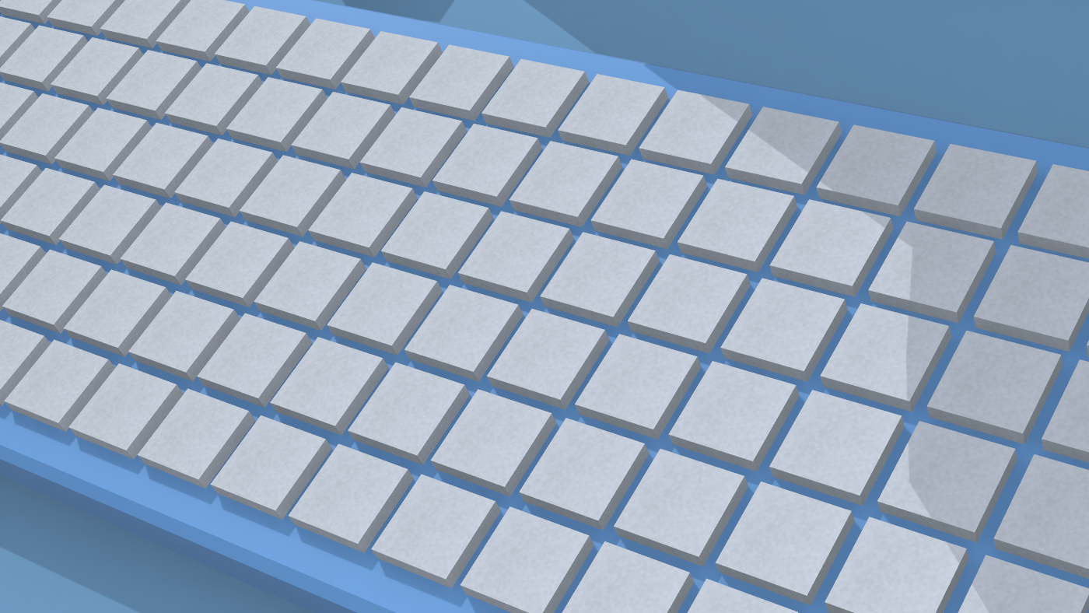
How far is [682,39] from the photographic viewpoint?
0.384m

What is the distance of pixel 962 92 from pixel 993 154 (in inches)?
1.65

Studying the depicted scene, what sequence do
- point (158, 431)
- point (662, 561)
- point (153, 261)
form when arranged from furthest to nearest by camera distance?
point (153, 261) → point (158, 431) → point (662, 561)

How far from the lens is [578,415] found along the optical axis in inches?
12.04

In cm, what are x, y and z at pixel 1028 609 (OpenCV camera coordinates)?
(7.0, 4.4, 25.5)

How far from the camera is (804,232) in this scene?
0.313m

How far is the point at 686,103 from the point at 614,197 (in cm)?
2.6

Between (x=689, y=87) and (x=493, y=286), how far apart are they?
59mm

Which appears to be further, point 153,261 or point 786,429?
point 153,261

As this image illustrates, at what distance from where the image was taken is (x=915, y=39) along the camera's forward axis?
0.363m

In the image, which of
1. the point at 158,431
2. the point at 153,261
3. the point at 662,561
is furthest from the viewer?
the point at 153,261

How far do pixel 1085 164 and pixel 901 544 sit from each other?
0.271ft

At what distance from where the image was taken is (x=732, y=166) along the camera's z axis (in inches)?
12.91

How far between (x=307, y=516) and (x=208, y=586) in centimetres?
3.5

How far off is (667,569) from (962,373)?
0.187ft

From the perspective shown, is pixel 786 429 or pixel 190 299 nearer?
pixel 786 429

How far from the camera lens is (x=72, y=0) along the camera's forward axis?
0.430 metres

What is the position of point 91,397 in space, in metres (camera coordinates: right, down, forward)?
(-0.089, 0.018, 0.345)

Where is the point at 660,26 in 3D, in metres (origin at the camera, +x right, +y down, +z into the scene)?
(0.026, -0.062, 0.389)

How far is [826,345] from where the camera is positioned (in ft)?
0.979

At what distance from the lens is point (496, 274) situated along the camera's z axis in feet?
1.079

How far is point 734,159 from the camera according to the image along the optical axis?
1.079ft
